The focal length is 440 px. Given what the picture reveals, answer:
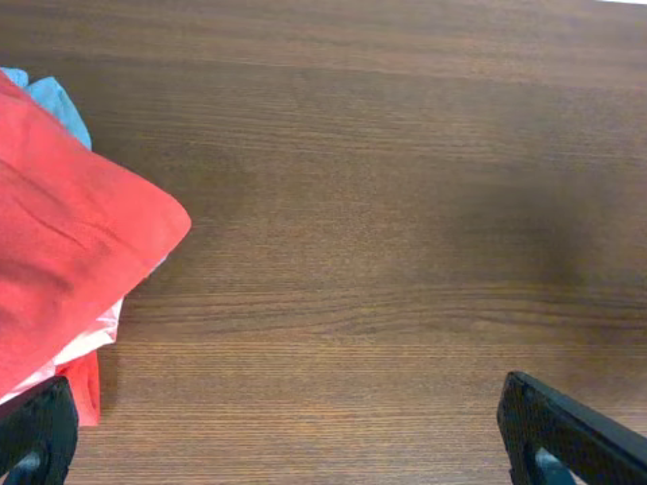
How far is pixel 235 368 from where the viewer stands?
32.2cm

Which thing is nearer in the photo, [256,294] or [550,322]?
[256,294]

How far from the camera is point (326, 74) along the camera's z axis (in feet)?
1.483

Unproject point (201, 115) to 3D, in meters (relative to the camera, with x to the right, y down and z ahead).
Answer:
(-0.115, -0.120, 0.405)

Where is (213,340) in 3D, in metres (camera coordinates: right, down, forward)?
(-0.084, 0.074, 0.327)

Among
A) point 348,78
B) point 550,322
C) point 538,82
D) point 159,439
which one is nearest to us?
point 159,439

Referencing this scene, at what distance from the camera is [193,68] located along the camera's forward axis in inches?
16.73

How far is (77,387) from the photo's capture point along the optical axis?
0.279m

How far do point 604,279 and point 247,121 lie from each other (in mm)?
359

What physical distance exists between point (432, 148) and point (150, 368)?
0.323 metres

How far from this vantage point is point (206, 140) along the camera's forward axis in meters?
0.395

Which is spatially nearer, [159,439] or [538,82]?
[159,439]

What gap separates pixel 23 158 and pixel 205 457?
0.224m

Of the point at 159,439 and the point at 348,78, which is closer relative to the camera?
the point at 159,439

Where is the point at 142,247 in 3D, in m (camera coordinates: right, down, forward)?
(-0.112, 0.003, 0.263)

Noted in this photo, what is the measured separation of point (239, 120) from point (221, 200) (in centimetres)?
8.7

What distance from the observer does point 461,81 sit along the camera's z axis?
48.2 cm

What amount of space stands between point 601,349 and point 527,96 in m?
0.272

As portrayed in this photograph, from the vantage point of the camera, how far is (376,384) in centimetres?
33.7

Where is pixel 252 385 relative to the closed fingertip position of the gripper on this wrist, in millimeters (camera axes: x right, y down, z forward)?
(-45, 72, 225)

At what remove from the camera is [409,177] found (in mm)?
420

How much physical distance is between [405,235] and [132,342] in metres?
0.242

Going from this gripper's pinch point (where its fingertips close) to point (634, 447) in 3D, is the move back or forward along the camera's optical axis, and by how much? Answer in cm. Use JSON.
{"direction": "back", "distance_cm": 2.9}

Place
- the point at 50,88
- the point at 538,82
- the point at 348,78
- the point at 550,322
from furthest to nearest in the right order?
the point at 538,82
the point at 348,78
the point at 550,322
the point at 50,88

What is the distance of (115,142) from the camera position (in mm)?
378

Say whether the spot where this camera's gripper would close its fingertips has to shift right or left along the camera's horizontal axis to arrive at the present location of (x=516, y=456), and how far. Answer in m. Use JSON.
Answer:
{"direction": "right", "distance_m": 0.048}

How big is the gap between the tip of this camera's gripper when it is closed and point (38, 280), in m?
0.188
